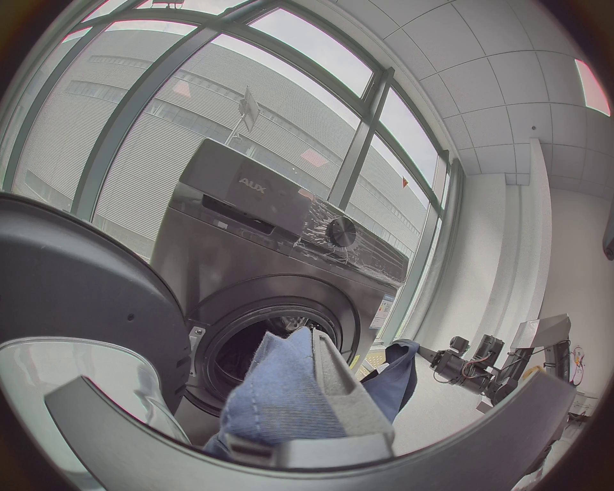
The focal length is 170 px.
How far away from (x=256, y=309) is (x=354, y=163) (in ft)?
3.814

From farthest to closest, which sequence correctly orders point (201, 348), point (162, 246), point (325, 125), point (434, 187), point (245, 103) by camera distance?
point (434, 187) > point (325, 125) > point (245, 103) > point (201, 348) > point (162, 246)

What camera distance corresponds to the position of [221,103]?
75.6 centimetres

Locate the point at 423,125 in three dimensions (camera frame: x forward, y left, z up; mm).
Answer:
(1559, -1489, 1526)

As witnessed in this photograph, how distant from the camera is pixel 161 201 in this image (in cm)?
73.0

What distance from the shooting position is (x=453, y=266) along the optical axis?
72.31 inches

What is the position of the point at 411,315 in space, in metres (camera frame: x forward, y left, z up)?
(1.807, -1.331, -0.914)

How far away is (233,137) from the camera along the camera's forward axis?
33.31 inches

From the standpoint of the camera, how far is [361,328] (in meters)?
0.409

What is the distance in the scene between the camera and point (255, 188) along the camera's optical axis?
24.4 centimetres

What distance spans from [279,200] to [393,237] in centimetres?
164.8

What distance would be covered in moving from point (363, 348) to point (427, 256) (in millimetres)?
1961

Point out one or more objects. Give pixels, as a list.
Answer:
- blue cloth (281,397)

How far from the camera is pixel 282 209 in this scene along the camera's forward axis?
0.266 metres

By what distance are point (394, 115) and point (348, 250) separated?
6.216 ft

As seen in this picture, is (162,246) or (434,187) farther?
(434,187)

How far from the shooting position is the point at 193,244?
22.1 centimetres

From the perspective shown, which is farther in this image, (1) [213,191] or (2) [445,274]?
(2) [445,274]
